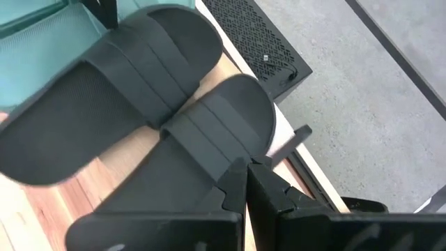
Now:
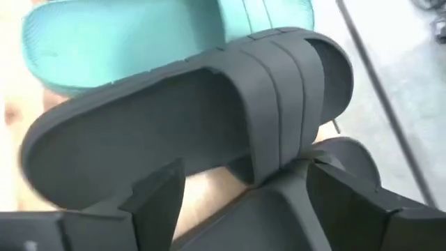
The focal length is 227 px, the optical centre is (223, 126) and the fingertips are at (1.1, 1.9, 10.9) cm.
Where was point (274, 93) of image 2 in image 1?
[132, 66]
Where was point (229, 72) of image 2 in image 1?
[92, 62]
